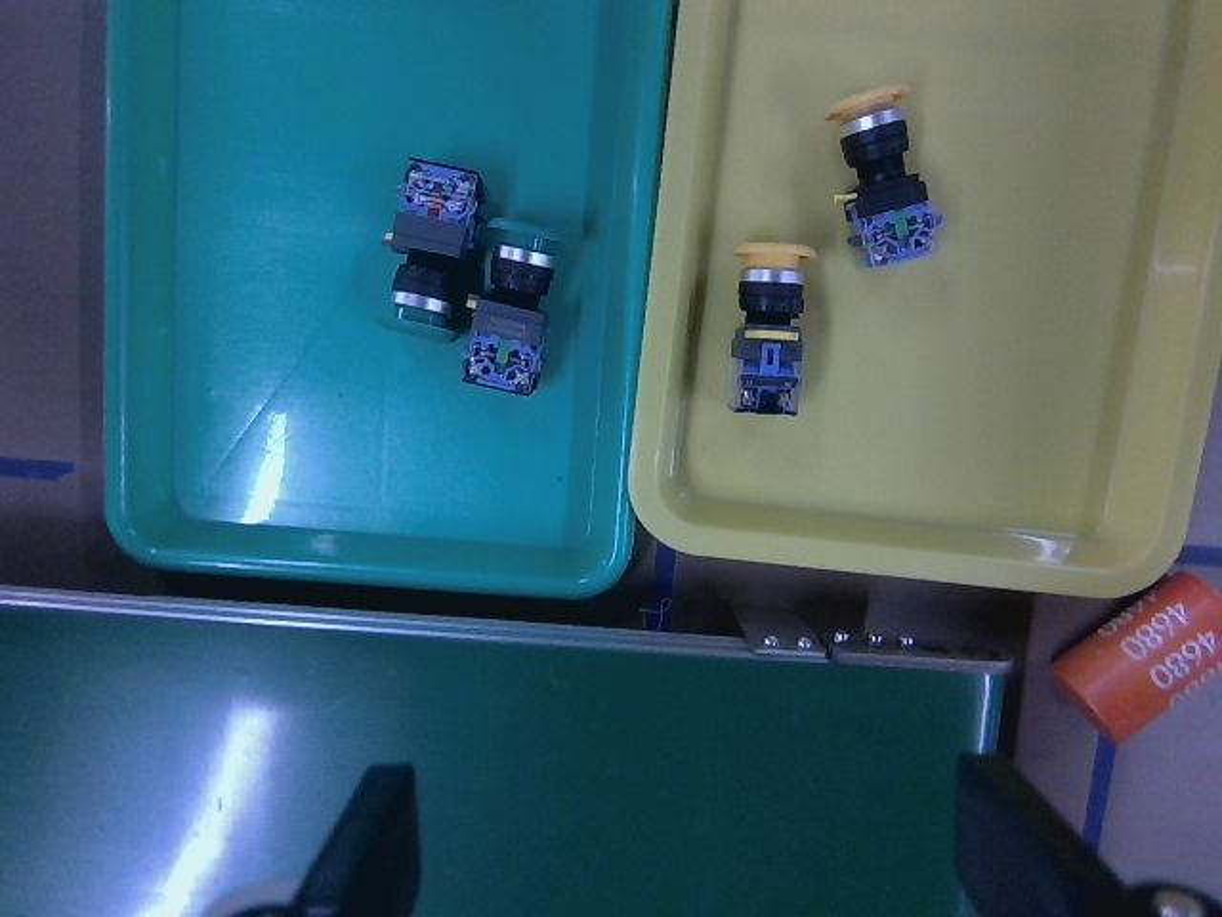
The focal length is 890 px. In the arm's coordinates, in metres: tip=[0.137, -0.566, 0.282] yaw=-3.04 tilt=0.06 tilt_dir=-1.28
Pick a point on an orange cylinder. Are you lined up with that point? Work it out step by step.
Orange cylinder: at (1156, 650)
Spot straight below the gripper: (647, 541)
Gap right in the picture ≈ 0.236 m
Gap up in the picture ≈ -0.051 m
Picture right, in the arm's axes = (cos(yaw), sin(yaw)) = (cos(-3.04), sin(-3.04)) = (-0.995, -0.101)
Picture up, in the arm's axes = (-sin(yaw), cos(yaw)) = (0.101, -0.995)
Move = gap right × picture right + gap up × picture up = 0.236 × (-0.995, -0.101) + (-0.051) × (0.101, -0.995) = (-0.240, 0.027) m
Goal = tip + move = (0.137, -0.566) + (-0.240, 0.027) = (-0.103, -0.539) m
Distance to move = √((-0.240)² + 0.027²) = 0.242 m
Lined up (within 0.02 m)? 0.242 ≥ 0.02, so no
